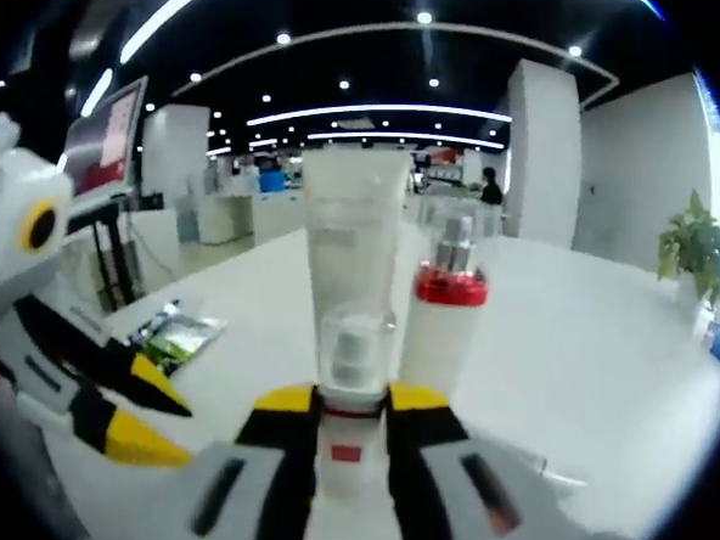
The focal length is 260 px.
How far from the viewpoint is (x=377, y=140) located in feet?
15.634

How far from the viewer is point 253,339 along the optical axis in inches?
10.44

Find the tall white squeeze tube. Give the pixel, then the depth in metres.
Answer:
(352, 243), 0.131 metres

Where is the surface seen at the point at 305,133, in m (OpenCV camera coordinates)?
(-1.116, -2.879, 4.719)

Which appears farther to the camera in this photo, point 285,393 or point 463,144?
point 463,144

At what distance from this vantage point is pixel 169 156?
2896mm

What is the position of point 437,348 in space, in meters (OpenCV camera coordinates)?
(0.039, 0.040, 0.121)

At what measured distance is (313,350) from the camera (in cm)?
25.7

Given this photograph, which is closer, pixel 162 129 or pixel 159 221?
pixel 159 221

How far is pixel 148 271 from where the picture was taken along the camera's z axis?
1.409 m

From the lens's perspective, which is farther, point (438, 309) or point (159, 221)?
point (159, 221)

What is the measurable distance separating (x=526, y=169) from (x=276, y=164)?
4202mm

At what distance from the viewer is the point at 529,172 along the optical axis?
195.7 cm

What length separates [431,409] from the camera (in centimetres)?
7.9

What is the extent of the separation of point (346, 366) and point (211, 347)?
22.2 cm

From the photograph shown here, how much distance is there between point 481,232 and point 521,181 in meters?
2.727

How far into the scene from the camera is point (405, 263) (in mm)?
543

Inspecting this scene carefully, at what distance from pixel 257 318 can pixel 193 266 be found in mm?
2695
